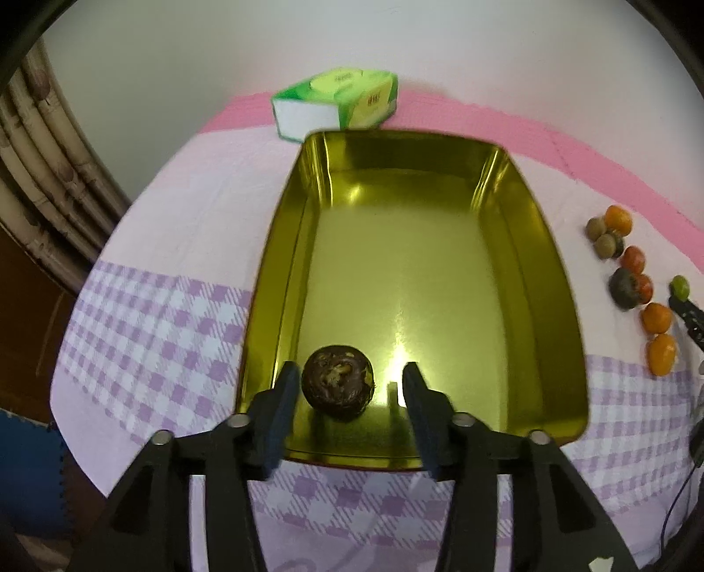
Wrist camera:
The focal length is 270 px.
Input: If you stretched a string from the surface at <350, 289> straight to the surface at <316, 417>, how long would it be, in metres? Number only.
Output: 0.083
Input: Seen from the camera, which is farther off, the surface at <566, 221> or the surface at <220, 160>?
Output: surface at <220, 160>
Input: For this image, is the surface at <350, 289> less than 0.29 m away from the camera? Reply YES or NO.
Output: YES
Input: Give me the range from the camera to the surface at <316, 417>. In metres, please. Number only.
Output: 0.141
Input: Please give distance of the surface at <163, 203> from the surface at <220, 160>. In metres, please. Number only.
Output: 0.085
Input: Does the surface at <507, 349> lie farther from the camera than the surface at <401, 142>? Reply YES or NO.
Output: NO
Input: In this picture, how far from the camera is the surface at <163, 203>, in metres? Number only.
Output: 0.240
